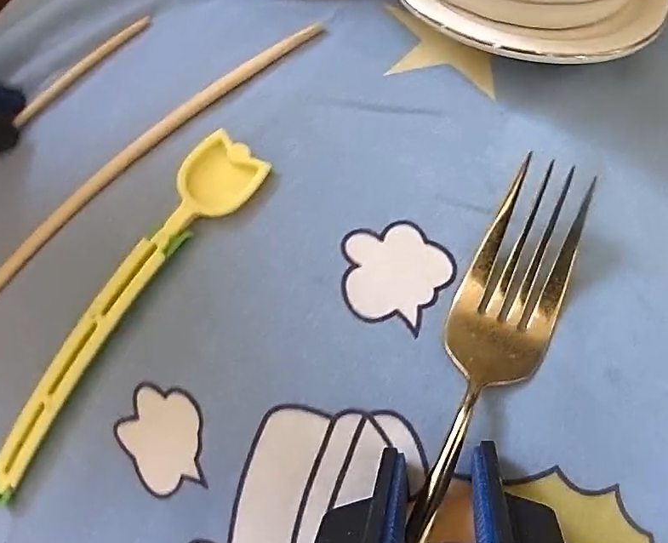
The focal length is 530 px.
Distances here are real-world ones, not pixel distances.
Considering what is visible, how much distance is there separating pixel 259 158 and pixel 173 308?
5.2 centimetres

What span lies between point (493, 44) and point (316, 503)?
0.444 ft

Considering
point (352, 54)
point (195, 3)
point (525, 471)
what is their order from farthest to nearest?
point (195, 3)
point (352, 54)
point (525, 471)

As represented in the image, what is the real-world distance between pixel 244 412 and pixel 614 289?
0.346 ft

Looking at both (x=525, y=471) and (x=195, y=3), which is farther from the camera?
(x=195, y=3)

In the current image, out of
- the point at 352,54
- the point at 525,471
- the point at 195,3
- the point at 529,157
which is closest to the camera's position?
the point at 525,471

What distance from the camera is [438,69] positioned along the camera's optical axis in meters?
0.164

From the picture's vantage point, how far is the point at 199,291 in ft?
0.491

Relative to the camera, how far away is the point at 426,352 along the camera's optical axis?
0.132 m

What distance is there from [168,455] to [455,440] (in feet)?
0.257

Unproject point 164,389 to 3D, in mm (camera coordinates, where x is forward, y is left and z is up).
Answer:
(141, 49, -32)

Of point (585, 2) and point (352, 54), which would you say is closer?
point (585, 2)

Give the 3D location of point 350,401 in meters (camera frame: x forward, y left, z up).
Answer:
(0.131, -0.004, -0.033)

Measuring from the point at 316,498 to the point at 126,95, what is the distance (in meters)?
0.159

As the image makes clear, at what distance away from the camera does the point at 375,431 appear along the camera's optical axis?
0.416ft

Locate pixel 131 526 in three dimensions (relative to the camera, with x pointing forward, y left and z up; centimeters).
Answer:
(12.9, 6.1, -6.8)

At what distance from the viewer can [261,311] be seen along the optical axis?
0.144 m

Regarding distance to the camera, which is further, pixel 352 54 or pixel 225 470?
pixel 352 54

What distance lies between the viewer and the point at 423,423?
0.125 metres

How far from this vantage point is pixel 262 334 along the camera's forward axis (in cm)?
14.2

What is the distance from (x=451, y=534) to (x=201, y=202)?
0.116 m

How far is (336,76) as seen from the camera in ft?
0.555

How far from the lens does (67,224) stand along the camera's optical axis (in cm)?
16.8
